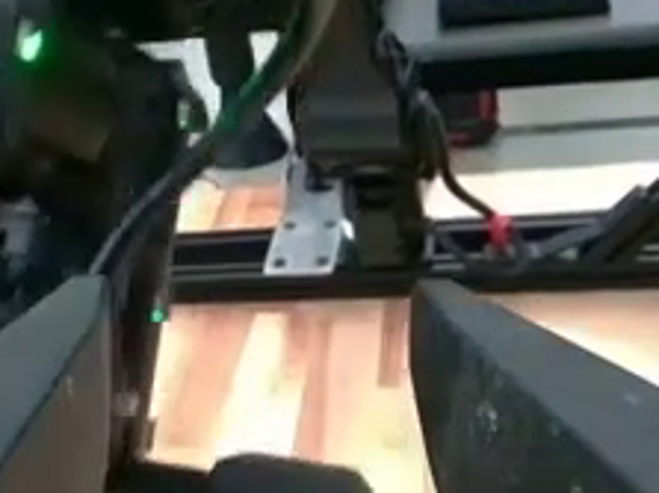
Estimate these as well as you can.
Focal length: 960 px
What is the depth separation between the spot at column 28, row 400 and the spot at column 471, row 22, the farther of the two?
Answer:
around 869 mm
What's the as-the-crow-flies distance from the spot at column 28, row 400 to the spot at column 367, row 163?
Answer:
around 554 mm
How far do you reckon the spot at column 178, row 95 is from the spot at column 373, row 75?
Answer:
around 310 mm
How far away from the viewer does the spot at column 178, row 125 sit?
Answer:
around 285 mm
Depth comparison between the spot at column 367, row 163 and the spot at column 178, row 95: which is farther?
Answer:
the spot at column 367, row 163
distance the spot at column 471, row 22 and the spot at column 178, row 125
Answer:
around 705 mm
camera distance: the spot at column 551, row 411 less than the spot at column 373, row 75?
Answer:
yes
